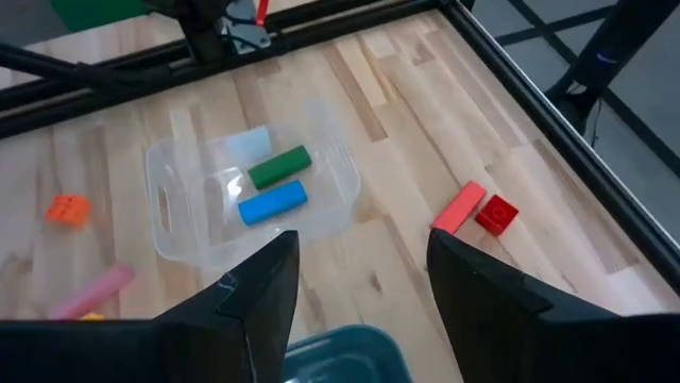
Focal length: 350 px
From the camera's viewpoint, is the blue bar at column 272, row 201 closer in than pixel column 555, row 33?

yep

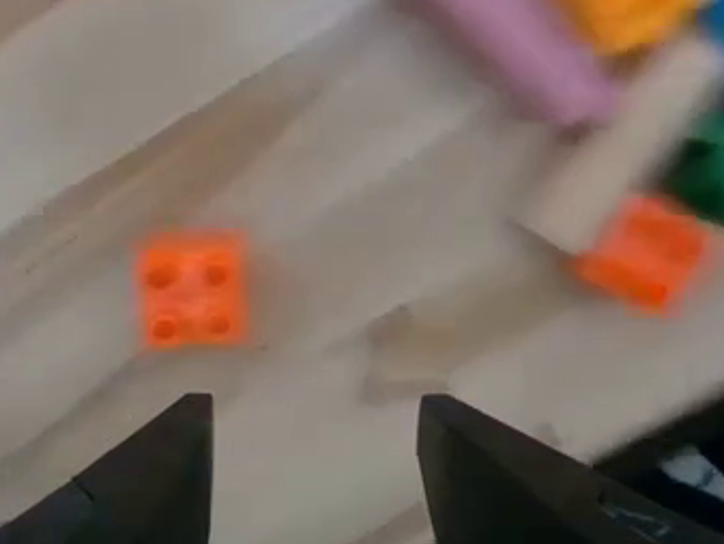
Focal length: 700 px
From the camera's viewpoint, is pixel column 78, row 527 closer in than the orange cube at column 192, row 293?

yep

